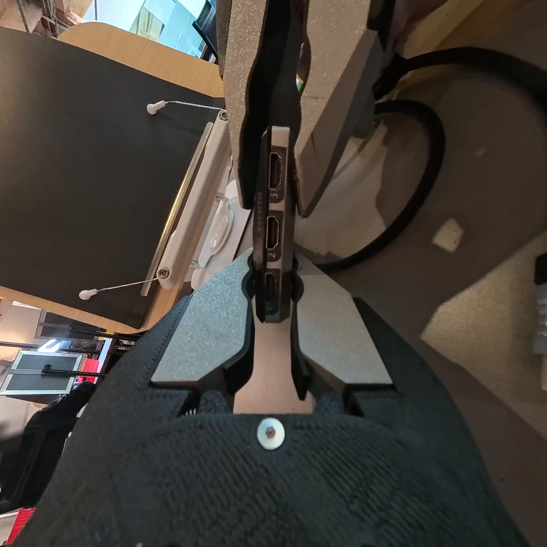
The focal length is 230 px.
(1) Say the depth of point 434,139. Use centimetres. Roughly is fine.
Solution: approx. 15 centimetres
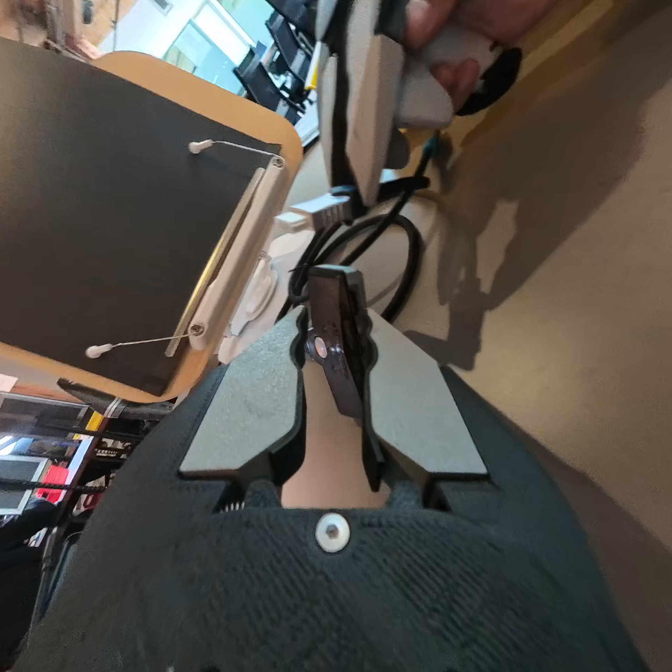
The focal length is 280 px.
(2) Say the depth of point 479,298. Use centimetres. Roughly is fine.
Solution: approx. 17 centimetres
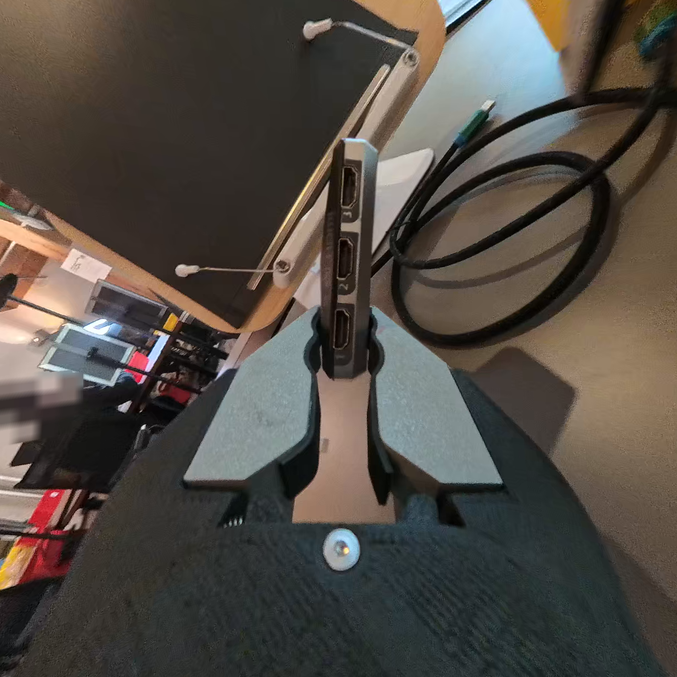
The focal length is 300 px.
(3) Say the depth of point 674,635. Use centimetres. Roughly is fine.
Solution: approx. 9 centimetres
